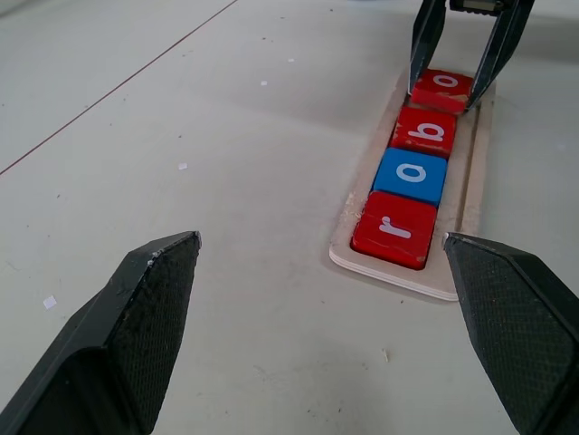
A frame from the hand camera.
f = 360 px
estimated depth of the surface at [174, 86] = 10.0 inches.
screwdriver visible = N.
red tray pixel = Not in the image.
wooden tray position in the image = [475, 187]
